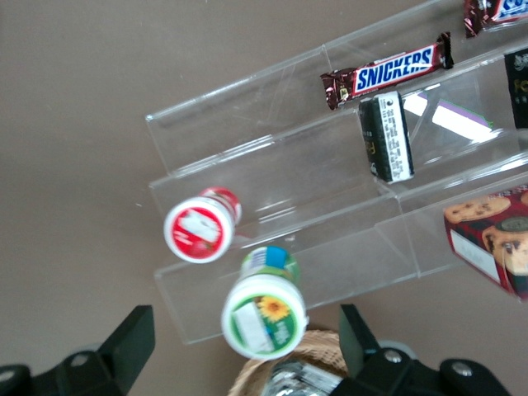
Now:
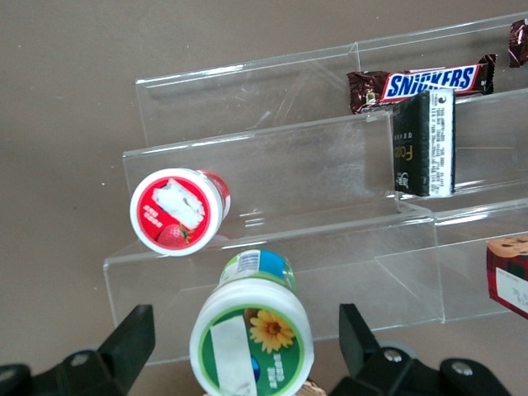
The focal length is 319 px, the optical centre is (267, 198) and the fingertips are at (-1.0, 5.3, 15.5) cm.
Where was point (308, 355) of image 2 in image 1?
[301, 320]
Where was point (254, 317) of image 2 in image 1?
[260, 301]
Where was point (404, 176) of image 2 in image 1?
[373, 166]
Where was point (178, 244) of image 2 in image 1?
[205, 254]
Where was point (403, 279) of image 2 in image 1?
[381, 249]
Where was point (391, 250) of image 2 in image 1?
[368, 228]
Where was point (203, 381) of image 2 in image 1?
[237, 346]
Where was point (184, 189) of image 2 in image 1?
[201, 215]
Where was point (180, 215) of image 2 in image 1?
[202, 234]
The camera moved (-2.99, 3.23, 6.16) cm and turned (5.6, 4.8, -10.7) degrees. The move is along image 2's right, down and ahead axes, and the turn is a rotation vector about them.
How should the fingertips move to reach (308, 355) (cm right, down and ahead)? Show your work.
Match in image 1: (301, 320)
Lens distortion: small
With the camera's turn undone = (301, 320) rotated by (-5.6, -4.8, 10.7) degrees = (248, 359)
Shift in x = 248 - 308 = -60 px
Pixels from centre = 248 - 267 = -19 px
Depth = (focal length * move right - pixels from centre * move ahead) / shift = (319 * (-2.99) - (-19) * 6.16) / (-60) = (-953.81 - (-117.04)) / (-60) = -836.77 / (-60) = 13.9 cm
Right of the camera = (x - centre x) * depth / focal length = (308 - 267) * 13.9 / 319 = 1.8 cm
Down from the camera = (y - centre y) * depth / focal length = (355 - 198) * 13.9 / 319 = 6.8 cm
Offset = (right, down, depth) - fingertips = (1.8, 6.8, 13.9) - (-1.0, 5.3, 15.5) = (2.8, 1.5, -1.6) cm
Between the fingers? maybe
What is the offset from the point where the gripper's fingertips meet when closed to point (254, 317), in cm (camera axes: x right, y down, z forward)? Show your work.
Match in image 1: (260, 301)
Lens distortion: small
With the camera's turn undone = (260, 301) rotated by (-5.6, -4.8, 10.7) degrees = (210, 332)
Shift in x = 210 - 254 = -44 px
Pixels from centre = 210 - 267 = -57 px
Depth = (focal length * move right - pixels from centre * move ahead) / shift = (319 * (-2.99) - (-57) * 6.16) / (-44) = (-953.81 - (-351.12)) / (-44) = -602.69 / (-44) = 13.7 cm
Right of the camera = (x - centre x) * depth / focal length = (254 - 267) * 13.7 / 319 = -0.6 cm
Down from the camera = (y - centre y) * depth / focal length = (317 - 198) * 13.7 / 319 = 5.1 cm
Offset = (right, down, depth) - fingertips = (-0.6, 5.1, 13.7) - (-1.0, 5.3, 15.5) = (0.4, -0.2, -1.8) cm
Between the fingers? yes
